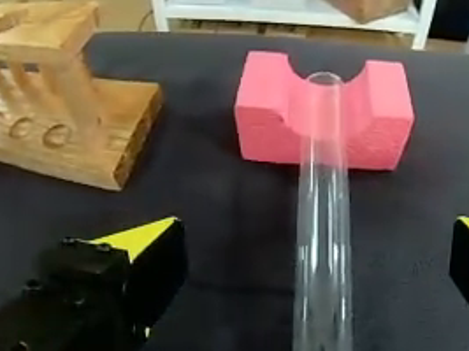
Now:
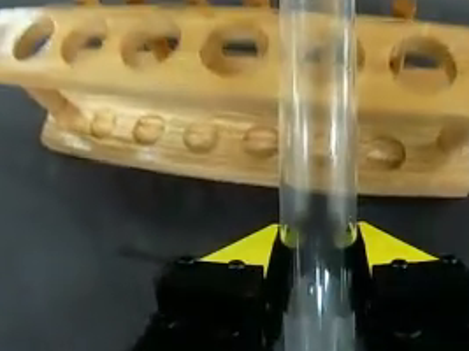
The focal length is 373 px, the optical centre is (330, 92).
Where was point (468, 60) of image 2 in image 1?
[36, 18]
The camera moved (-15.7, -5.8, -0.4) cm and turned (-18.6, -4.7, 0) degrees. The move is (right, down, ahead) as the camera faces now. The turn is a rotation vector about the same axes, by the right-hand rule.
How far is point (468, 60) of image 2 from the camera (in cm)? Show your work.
Same point in image 1: (36, 18)
Lens distortion: too large to triangulate
Depth by eye: about 11.4 cm
